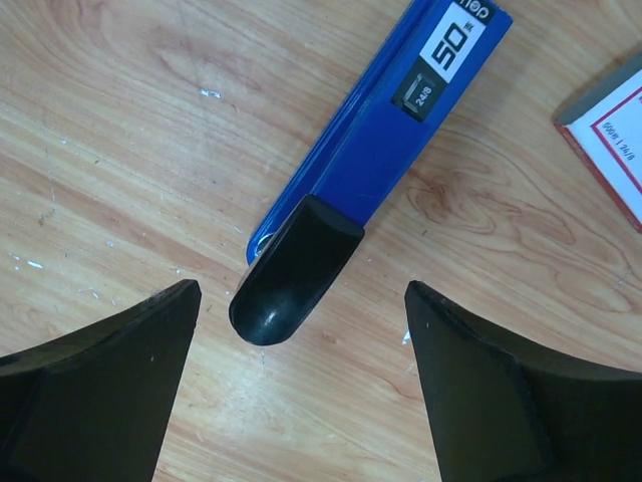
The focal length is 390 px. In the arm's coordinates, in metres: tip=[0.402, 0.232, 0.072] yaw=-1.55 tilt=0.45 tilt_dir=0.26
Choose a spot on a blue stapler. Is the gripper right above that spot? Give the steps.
Blue stapler: pixel (442, 40)
Going straight down, the gripper lands at: (301, 289)
Offset right in the picture ≈ 0.044 m
Offset up in the picture ≈ 0.085 m
Picture right, in the arm's axes = (cos(yaw), sin(yaw)) = (cos(-1.55), sin(-1.55)) = (0.021, -1.000)
Picture up, in the arm's axes = (-sin(yaw), cos(yaw)) = (1.000, 0.021)
Move = offset right · picture right + offset up · picture up = 0.044 · (0.021, -1.000) + 0.085 · (1.000, 0.021) = (0.086, -0.042) m
New position = tip + move = (0.402, 0.232) + (0.086, -0.042) = (0.488, 0.190) m
Length of the move = √(0.086² + (-0.042)²) = 0.096 m
Lined up (within 0.02 m)? 0.096 ≥ 0.02, so no
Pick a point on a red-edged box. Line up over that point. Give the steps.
Red-edged box: pixel (600, 126)
Going straight down, the gripper lands at: (301, 289)
Offset right in the picture ≈ 0.110 m
Offset up in the picture ≈ 0.058 m
Picture right, in the arm's axes = (cos(yaw), sin(yaw)) = (cos(-1.55), sin(-1.55)) = (0.021, -1.000)
Picture up, in the arm's axes = (-sin(yaw), cos(yaw)) = (1.000, 0.021)
Move = offset right · picture right + offset up · picture up = 0.110 · (0.021, -1.000) + 0.058 · (1.000, 0.021) = (0.060, -0.109) m
New position = tip + move = (0.402, 0.232) + (0.060, -0.109) = (0.462, 0.123) m
Length of the move = √(0.060² + (-0.109)²) = 0.124 m
Lined up to begin with (within 0.02 m)? 0.124 ≥ 0.02, so no
